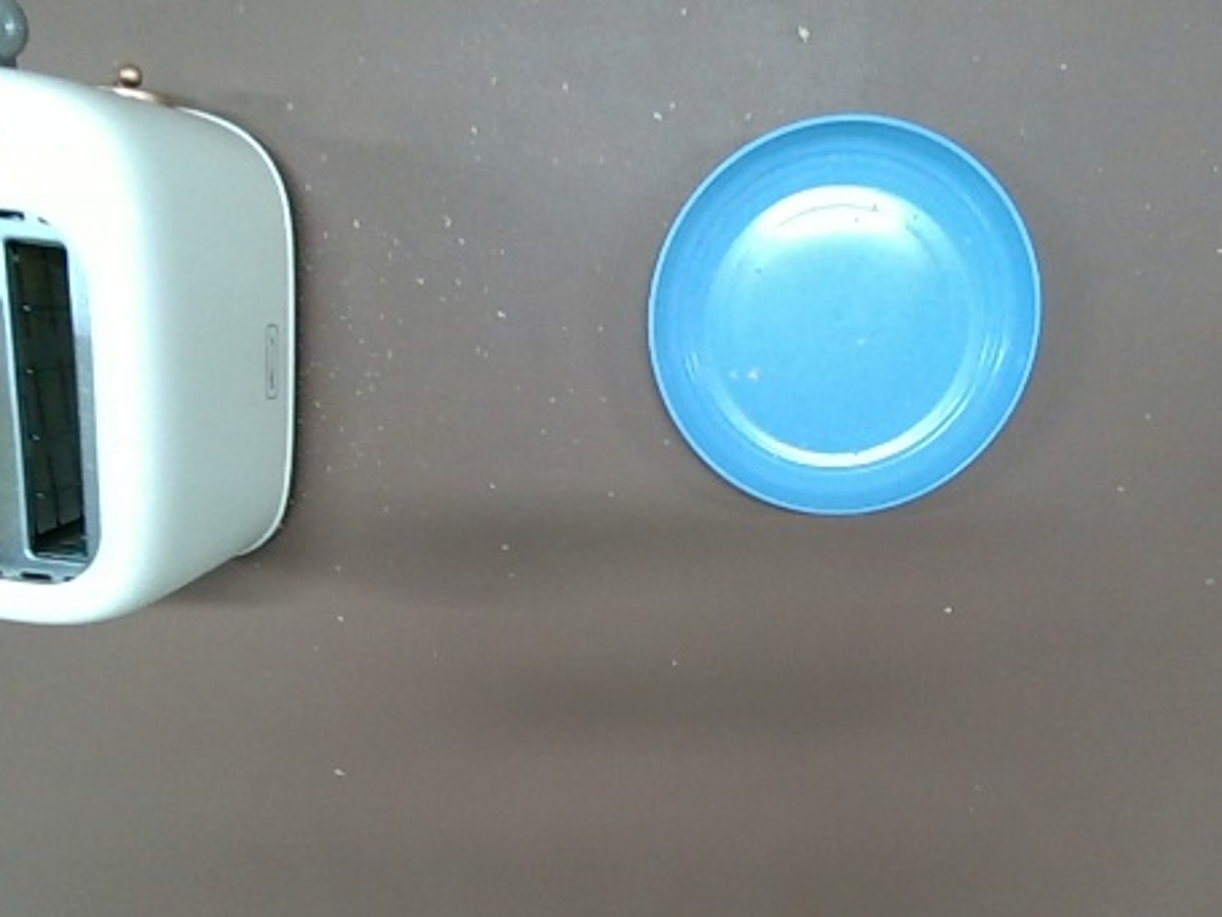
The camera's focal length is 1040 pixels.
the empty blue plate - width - 20 cm.
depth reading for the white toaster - 42 cm.
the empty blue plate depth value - 54 cm.
